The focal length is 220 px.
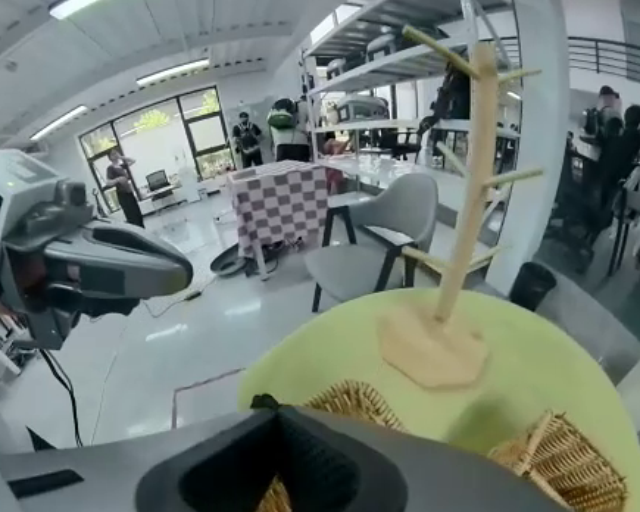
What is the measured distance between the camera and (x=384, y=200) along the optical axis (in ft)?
3.541

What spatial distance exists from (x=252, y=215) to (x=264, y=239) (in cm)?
19.7

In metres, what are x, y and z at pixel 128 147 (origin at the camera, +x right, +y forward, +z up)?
(-4.155, 3.804, 2.692)

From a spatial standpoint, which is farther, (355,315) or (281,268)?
(281,268)

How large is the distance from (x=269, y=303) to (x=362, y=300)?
1.221 m

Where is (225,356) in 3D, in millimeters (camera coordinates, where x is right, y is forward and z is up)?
(-533, 1105, -572)

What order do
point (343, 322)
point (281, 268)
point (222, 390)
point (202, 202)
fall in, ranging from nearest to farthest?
point (343, 322) → point (222, 390) → point (281, 268) → point (202, 202)

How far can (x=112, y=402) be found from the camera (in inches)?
29.40

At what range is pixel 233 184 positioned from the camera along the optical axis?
4.486 feet

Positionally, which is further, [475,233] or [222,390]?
[222,390]

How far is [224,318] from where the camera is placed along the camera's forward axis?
137.6 cm

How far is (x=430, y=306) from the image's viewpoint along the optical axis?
35.0 cm

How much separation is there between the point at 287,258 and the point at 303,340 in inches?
69.34

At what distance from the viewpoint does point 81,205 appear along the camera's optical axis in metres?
0.125

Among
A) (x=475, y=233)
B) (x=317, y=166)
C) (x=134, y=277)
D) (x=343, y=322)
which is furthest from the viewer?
(x=317, y=166)

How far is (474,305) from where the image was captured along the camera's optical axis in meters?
0.354

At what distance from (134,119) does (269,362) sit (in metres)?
6.119

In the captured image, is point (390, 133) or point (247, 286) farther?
point (390, 133)

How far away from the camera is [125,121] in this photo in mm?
3542

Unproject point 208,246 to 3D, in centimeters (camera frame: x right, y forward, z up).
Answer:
(-130.8, 243.0, 14.5)

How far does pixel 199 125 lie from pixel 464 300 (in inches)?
235.22

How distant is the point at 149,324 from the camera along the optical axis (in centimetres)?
131.4

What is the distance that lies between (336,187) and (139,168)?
178.08 inches
